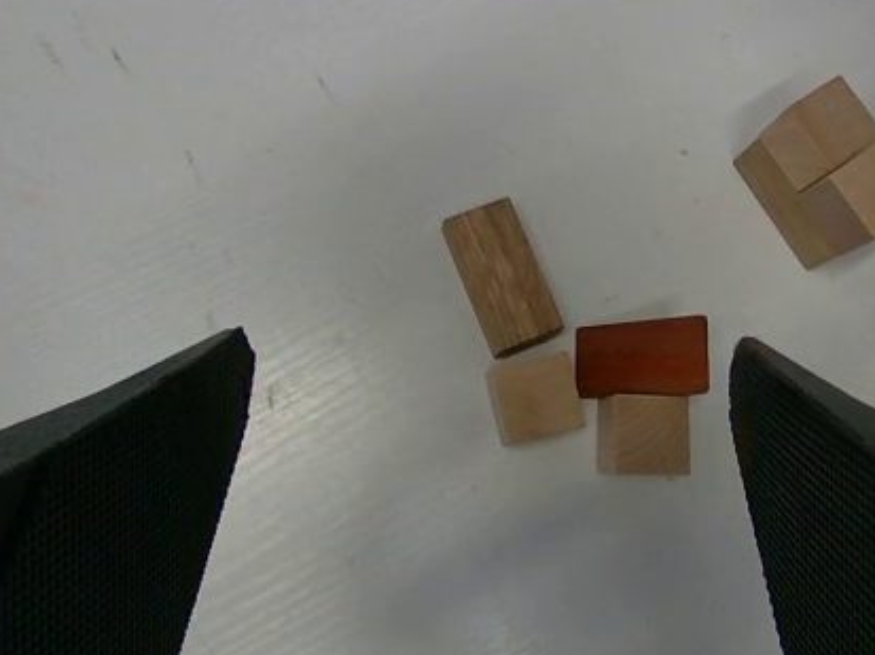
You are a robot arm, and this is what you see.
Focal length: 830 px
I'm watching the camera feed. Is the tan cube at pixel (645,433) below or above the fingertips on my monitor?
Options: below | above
below

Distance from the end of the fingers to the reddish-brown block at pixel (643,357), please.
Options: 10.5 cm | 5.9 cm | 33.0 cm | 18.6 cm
18.6 cm

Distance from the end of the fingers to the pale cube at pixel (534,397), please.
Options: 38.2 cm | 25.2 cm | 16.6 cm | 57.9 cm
16.6 cm

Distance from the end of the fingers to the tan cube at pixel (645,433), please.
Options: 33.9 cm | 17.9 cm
17.9 cm

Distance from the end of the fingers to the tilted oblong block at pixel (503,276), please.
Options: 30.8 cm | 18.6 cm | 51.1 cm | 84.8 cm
18.6 cm

